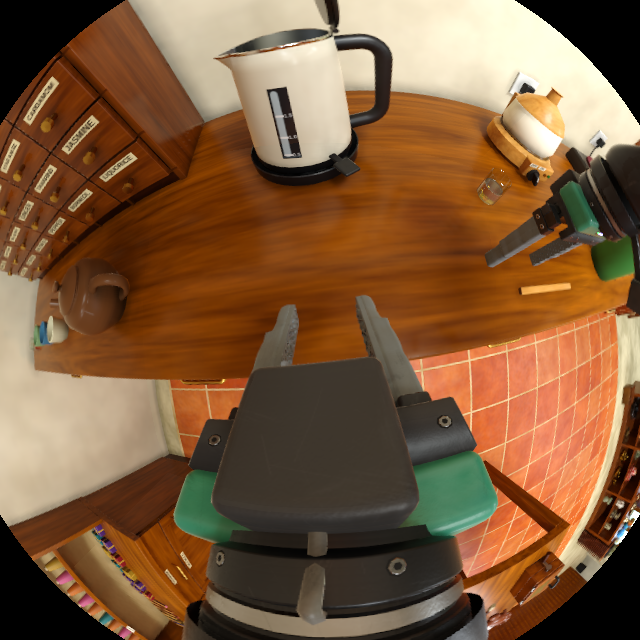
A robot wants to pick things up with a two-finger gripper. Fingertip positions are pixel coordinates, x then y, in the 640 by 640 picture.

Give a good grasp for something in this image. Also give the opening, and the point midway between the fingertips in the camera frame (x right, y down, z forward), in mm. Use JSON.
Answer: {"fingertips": [[545, 277], [550, 298]], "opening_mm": 36, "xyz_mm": [394, -55, 243]}

